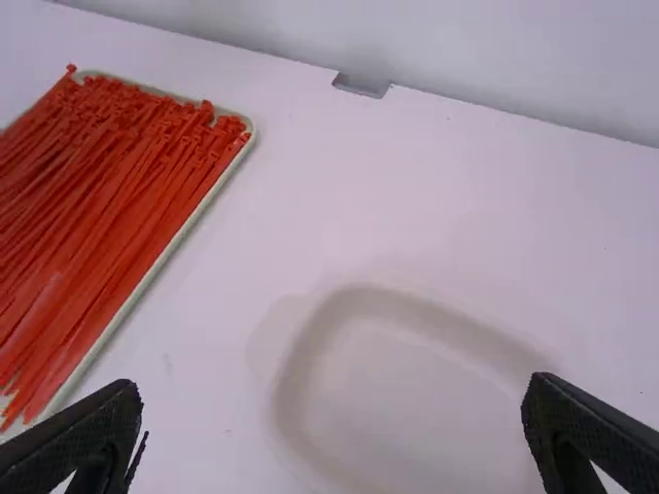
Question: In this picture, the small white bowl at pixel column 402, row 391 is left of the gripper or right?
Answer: right

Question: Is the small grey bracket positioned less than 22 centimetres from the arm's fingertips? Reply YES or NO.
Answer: NO

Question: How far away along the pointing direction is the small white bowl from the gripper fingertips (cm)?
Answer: 14.7

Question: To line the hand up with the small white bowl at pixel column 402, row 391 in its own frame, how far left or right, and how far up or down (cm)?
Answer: right: 5.0, down: 14.4

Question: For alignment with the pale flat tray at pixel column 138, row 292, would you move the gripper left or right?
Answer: left

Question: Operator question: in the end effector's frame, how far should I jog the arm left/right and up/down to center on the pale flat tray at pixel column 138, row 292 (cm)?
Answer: left: 16.1, down: 10.3

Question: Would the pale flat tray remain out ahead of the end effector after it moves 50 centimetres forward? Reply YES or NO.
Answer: NO

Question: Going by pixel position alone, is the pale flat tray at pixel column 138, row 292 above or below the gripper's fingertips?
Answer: above

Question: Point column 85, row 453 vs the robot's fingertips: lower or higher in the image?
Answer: lower

